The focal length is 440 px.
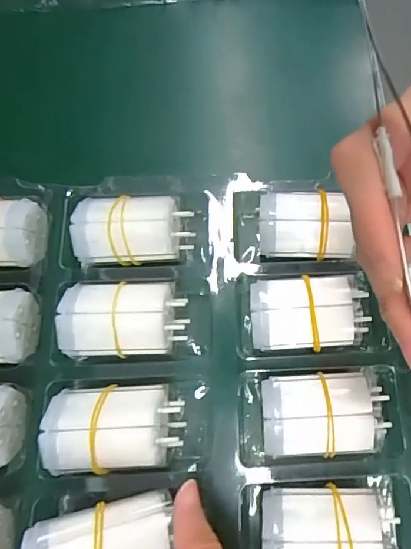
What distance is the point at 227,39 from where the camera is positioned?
0.36 metres

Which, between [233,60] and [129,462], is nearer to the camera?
[129,462]

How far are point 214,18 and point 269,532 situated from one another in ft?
1.17

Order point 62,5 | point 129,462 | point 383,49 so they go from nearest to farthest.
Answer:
point 129,462 < point 62,5 < point 383,49

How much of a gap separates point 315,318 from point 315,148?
0.828 ft

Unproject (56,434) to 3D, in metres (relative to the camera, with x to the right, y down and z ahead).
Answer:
(-0.069, 0.075, 0.232)

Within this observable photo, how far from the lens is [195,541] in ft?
0.62

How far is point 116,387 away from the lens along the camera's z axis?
0.25 m

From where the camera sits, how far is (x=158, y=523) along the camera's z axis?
0.20 meters

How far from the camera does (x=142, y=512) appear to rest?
0.20 meters

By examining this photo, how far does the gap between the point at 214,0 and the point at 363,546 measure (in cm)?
37.3

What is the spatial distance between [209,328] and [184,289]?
2.8 cm

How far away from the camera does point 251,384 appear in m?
0.26

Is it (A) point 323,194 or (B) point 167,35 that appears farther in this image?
(B) point 167,35

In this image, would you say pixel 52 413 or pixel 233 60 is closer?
pixel 52 413

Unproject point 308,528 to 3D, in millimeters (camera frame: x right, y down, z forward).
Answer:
(49, 116, 209)

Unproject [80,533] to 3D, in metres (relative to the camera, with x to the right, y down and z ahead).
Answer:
(-0.048, 0.103, 0.196)

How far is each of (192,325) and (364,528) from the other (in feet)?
0.45

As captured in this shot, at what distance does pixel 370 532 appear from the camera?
0.669ft

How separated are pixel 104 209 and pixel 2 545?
6.87 inches

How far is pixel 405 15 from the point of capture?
118.0 centimetres

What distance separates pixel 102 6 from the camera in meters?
0.34

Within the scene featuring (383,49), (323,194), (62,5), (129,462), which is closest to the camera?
(129,462)
